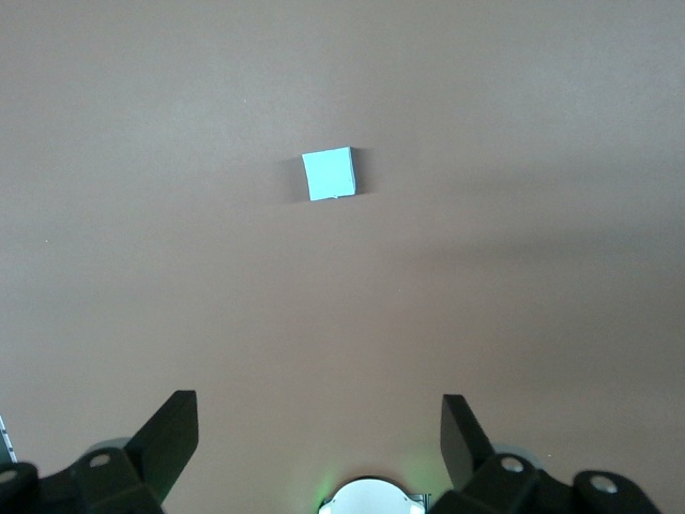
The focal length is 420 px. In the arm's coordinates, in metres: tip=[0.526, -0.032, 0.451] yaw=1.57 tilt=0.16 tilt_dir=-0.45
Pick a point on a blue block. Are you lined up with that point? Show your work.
Blue block: at (329, 168)
Going straight down, the gripper lands at: (359, 233)
Offset right in the image ≈ -0.037 m
Offset up in the image ≈ 0.093 m
Image right, in the arm's axes = (cos(yaw), sin(yaw)) = (cos(1.57), sin(1.57)) = (0.001, 1.000)
Image up, in the arm's axes = (-sin(yaw), cos(yaw)) = (-1.000, 0.001)
Move = offset right × image right + offset up × image up = -0.037 × (0.001, 1.000) + 0.093 × (-1.000, 0.001) = (-0.093, -0.037) m
Target = tip + move = (0.526, -0.032) + (-0.093, -0.037) = (0.433, -0.069) m
Length of the move = √((-0.093)² + (-0.037)²) = 0.100 m
Lined up (within 0.02 m)? 0.100 ≥ 0.02, so no
